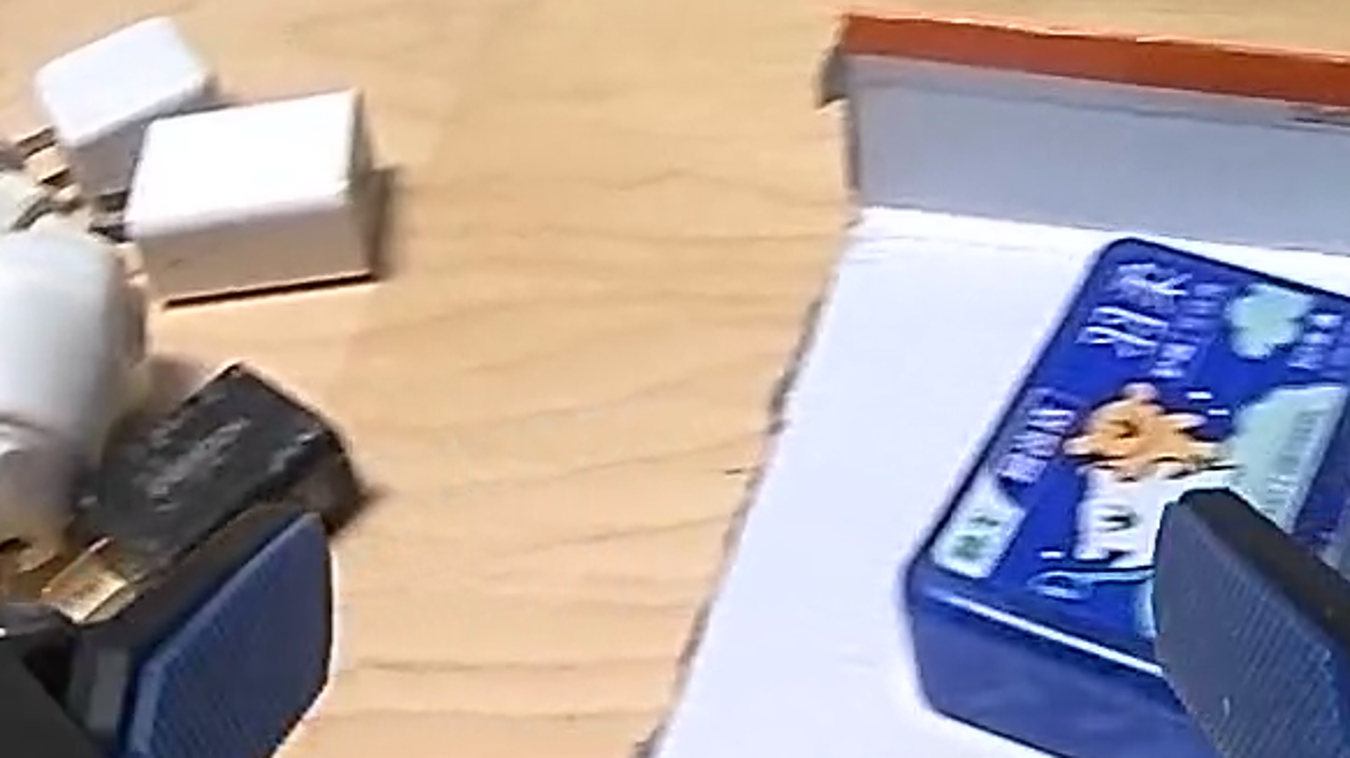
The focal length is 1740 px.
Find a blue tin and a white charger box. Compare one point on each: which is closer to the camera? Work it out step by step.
Blue tin: at (1186, 376), depth ≈ 27.6 cm
White charger box: at (244, 200), depth ≈ 35.8 cm
Comparison: 27.6 < 35.8
Closer: blue tin
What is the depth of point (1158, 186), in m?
0.34
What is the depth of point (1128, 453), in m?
0.27
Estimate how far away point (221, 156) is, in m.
0.37
